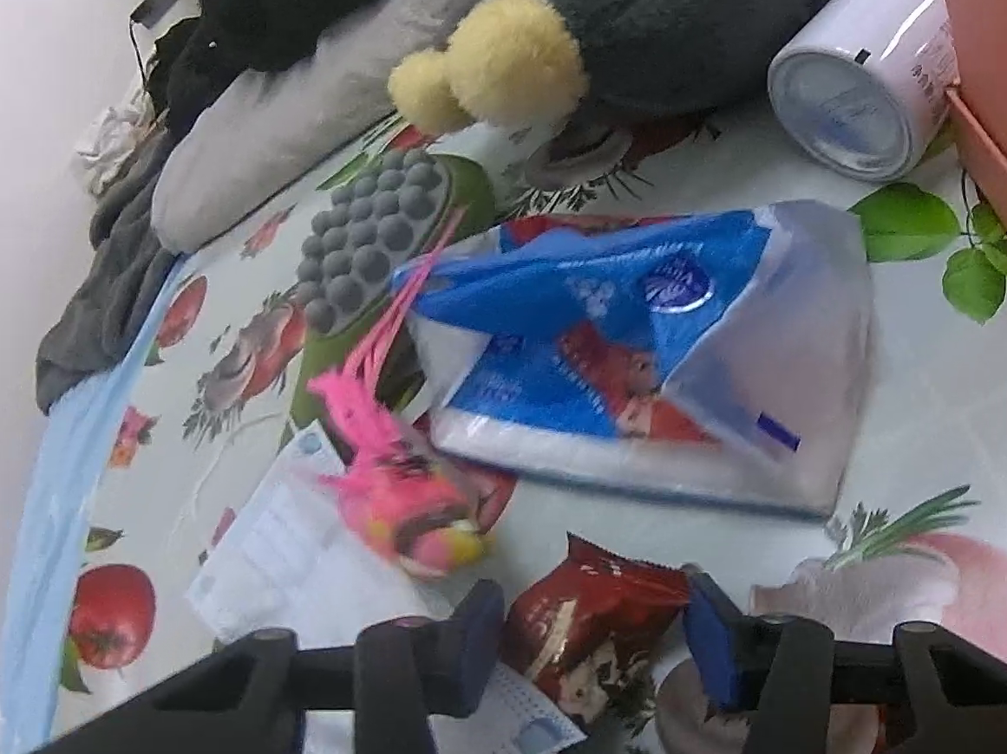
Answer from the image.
<question>Would the left-right distance between the grey plush and the pink toy start shrinking if the grey plush rolled toward the right of the picture?
1) no
2) yes</question>
<answer>1) no</answer>
<question>If the camera had to face away from the glossy oilcloth, which way would it rotate, left or right?
1) left
2) right</question>
<answer>1) left</answer>
<question>If the image is split into two equal columns numbered 0 and 1 from the right, which holds the blue-and-white tissue pack, column 0 or column 1?
1) column 1
2) column 0</question>
<answer>2) column 0</answer>
<question>To move the grey plush onto the spot of the pink toy by the shortest path, which way does it go in the image, right or left?
1) left
2) right</question>
<answer>1) left</answer>
<question>If this photo were printed as a transparency, would the glossy oilcloth appear on the left or right when viewed face-up?
1) left
2) right</question>
<answer>2) right</answer>
<question>Which side of the frame, left or right, holds the blue-and-white tissue pack?
1) right
2) left</question>
<answer>1) right</answer>
